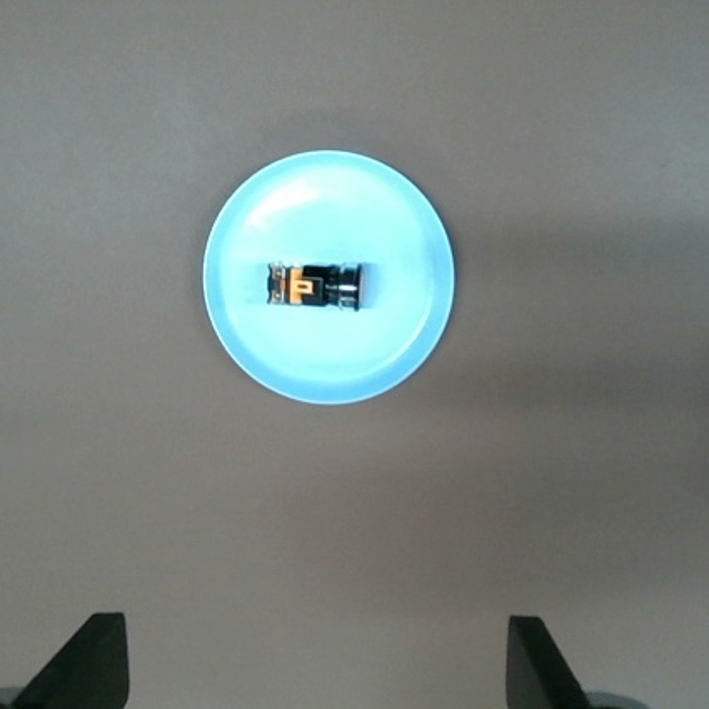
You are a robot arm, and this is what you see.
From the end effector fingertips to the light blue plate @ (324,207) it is 37.5 cm.
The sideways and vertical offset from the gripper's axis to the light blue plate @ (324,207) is 1.4 cm left and 18.1 cm up.
